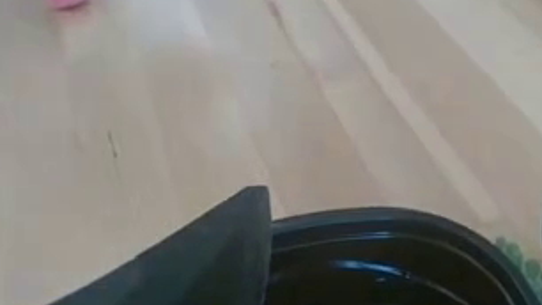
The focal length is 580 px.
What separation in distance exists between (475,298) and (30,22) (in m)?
0.381

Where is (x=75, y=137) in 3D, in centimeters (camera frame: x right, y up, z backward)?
(-11.2, 0.9, -35.4)

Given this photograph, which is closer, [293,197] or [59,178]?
[293,197]

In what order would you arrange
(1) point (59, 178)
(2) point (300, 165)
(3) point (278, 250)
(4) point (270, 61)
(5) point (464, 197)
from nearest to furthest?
(3) point (278, 250)
(5) point (464, 197)
(2) point (300, 165)
(1) point (59, 178)
(4) point (270, 61)

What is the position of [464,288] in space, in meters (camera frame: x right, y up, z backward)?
(0.072, -0.050, -0.209)

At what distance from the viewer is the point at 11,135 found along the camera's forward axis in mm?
365

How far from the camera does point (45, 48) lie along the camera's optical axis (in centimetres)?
42.3

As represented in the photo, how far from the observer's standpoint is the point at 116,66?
1.295 feet

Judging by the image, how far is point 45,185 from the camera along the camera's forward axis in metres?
0.331

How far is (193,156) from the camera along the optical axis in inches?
12.84

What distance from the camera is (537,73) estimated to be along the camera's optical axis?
0.323 m

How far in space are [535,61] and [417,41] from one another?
75mm

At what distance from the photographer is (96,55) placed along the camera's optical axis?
406 mm

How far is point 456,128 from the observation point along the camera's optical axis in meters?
0.306

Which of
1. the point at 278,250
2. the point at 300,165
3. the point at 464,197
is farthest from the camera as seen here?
the point at 300,165

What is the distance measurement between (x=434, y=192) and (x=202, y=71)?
17.2cm

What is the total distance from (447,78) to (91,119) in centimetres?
21.4

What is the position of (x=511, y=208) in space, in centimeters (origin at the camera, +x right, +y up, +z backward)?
(11.5, -2.7, -26.5)

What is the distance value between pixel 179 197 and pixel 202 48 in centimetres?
12.6

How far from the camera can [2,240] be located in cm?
30.9

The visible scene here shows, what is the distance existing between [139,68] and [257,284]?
305 mm

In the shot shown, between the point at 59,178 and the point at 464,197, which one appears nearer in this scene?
the point at 464,197
